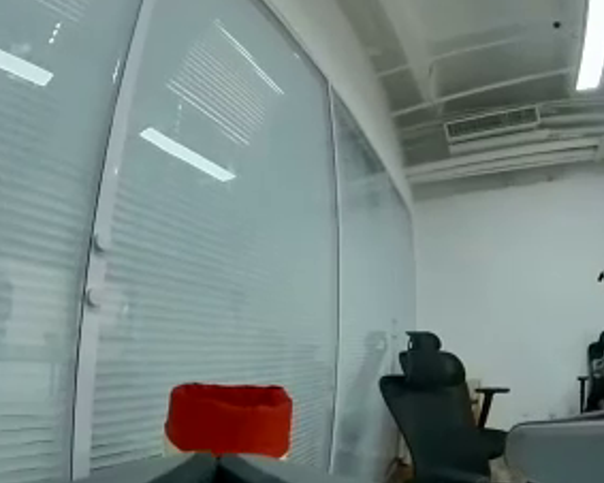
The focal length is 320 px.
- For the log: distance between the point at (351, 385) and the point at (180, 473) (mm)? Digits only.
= 1550
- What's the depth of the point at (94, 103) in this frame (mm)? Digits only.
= 511
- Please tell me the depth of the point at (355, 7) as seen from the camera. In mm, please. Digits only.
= 2576
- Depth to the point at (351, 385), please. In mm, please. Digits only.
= 1470
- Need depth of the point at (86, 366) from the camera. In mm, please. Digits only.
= 399
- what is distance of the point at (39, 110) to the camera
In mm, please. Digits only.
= 410
